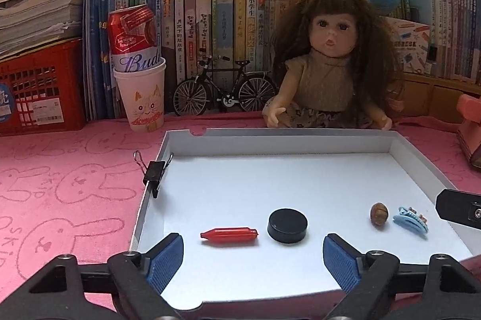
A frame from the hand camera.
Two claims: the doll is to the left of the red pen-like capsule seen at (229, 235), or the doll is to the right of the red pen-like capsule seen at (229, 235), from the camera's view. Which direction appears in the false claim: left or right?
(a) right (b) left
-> (b) left
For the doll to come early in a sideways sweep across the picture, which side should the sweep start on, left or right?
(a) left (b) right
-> (b) right
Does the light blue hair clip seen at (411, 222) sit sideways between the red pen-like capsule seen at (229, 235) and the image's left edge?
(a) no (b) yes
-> (a) no
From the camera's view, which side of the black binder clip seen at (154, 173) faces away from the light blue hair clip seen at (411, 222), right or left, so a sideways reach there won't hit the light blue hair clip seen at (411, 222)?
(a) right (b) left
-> (b) left
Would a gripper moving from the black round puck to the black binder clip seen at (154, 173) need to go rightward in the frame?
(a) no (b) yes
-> (a) no
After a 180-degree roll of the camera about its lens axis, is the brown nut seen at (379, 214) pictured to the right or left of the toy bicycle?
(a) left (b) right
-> (a) left
